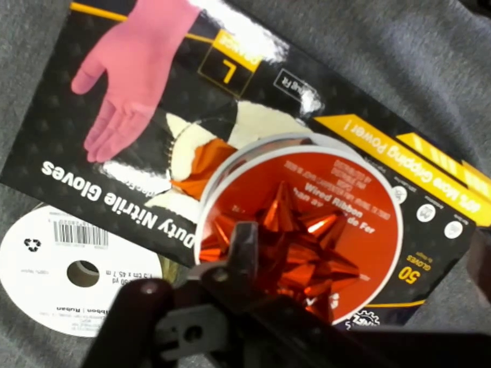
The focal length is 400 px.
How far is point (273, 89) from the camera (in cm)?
19.1
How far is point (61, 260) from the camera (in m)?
0.251
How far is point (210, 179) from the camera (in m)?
0.196
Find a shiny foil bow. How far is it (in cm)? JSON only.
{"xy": [306, 272], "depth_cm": 17.7}
